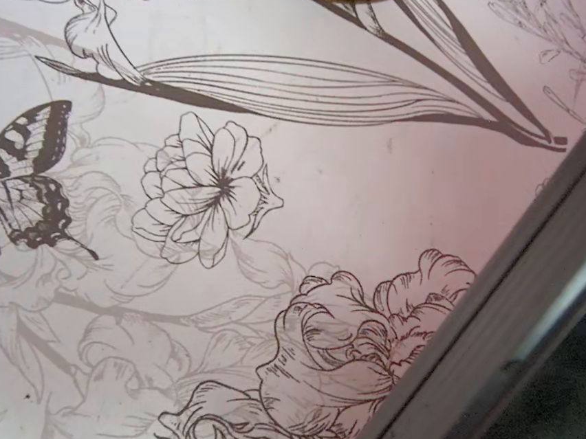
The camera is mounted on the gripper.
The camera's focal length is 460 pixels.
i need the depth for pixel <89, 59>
Around 21.5 cm

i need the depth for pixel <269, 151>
Around 20.9 cm

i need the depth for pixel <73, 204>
Around 19.0 cm

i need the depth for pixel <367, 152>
Around 21.5 cm

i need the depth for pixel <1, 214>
Around 18.6 cm

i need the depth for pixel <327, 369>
Around 17.6 cm

